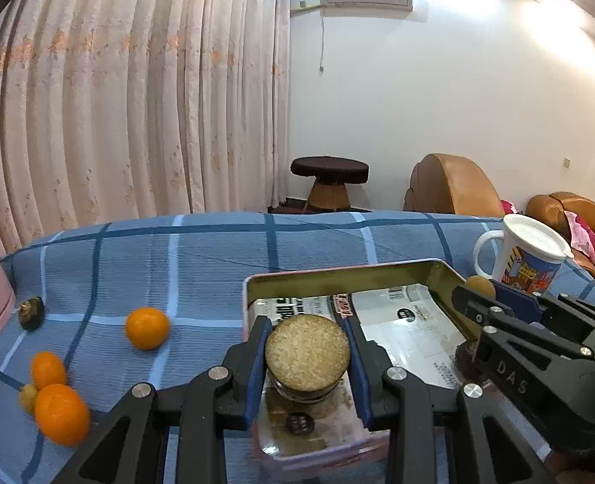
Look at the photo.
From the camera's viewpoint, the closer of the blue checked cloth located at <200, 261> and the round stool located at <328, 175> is the blue checked cloth.
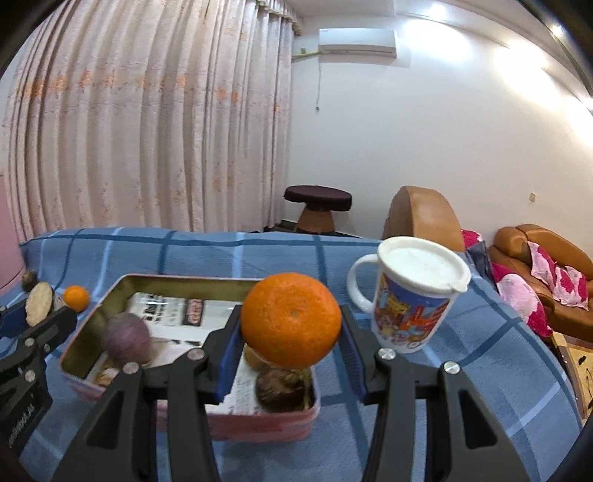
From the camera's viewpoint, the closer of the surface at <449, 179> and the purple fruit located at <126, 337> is the purple fruit located at <126, 337>.
